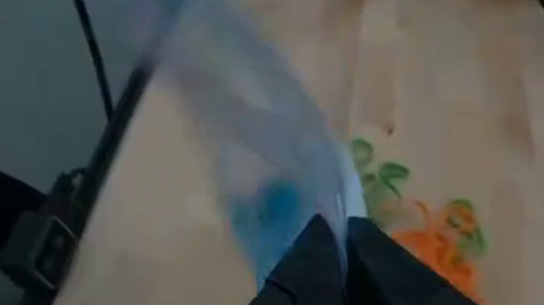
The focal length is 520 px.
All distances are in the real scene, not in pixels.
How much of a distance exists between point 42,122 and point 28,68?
22.6 cm

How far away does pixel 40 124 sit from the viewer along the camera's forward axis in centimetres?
140.2

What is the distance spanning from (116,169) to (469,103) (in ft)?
1.11

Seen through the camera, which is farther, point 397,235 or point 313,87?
point 313,87

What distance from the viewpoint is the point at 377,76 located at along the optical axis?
1.733 ft

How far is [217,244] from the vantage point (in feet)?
1.39

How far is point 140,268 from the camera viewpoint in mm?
412

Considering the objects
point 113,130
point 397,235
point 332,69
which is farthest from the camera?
point 332,69

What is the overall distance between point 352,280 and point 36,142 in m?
1.43

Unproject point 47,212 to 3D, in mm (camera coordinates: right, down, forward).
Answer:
(-165, 44, 389)

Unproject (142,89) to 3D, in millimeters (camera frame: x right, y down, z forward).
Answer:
(-129, -63, 525)

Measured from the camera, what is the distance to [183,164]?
18.49 inches

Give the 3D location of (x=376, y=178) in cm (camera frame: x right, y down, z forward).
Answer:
(9.2, 2.3, 45.6)

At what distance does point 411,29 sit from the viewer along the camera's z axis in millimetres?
568

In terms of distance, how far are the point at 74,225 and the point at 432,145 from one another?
12.44 inches

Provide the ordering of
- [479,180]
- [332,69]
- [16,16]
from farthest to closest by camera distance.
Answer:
1. [16,16]
2. [332,69]
3. [479,180]

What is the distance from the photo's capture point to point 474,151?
470 mm

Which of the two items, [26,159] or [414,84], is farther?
[26,159]

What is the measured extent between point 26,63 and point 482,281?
148.1 centimetres

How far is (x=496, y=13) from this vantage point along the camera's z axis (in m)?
0.58

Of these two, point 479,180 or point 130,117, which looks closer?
point 479,180

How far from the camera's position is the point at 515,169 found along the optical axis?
0.46 meters

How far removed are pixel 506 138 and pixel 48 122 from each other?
4.047ft
